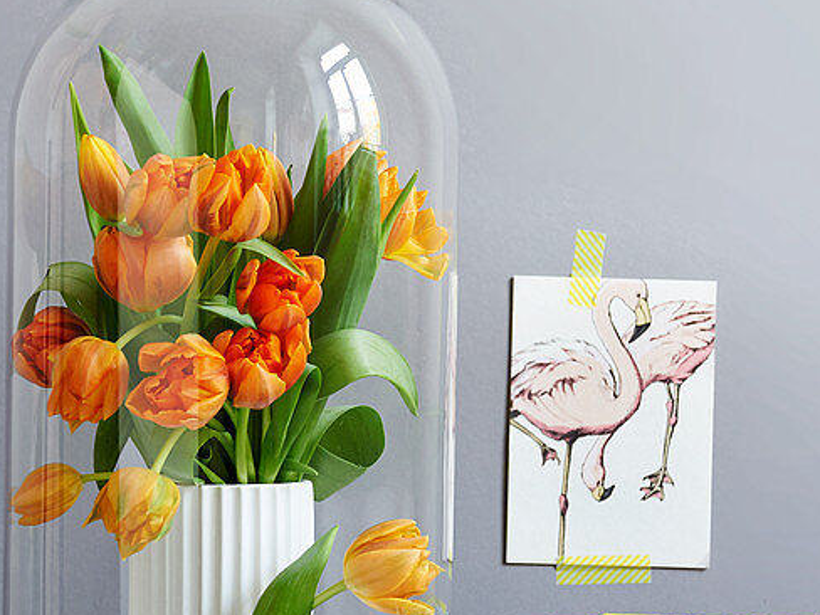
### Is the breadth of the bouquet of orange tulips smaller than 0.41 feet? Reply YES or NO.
NO

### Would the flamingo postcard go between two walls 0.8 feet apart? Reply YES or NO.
YES

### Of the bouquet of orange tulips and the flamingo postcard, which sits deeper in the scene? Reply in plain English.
Depth comparison of the bouquet of orange tulips and the flamingo postcard: the farther is the flamingo postcard.

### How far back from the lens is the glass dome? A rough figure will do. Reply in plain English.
The glass dome has a depth from the camera of 4 feet.

